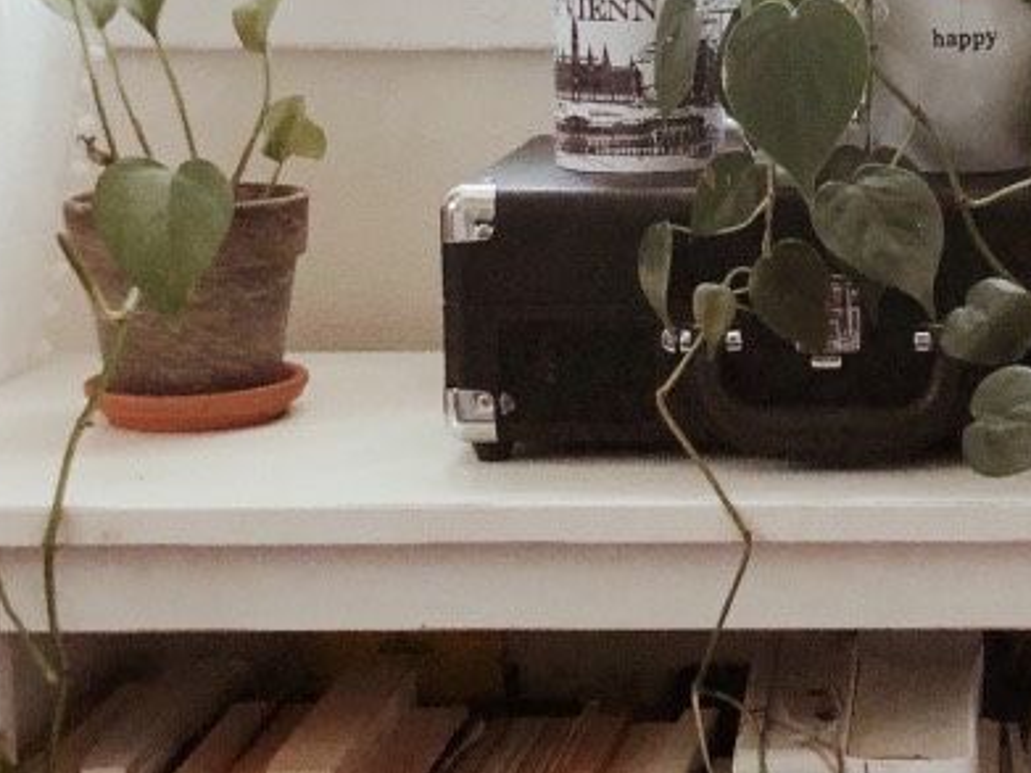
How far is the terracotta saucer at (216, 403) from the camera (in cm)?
119.0
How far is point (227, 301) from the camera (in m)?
1.188
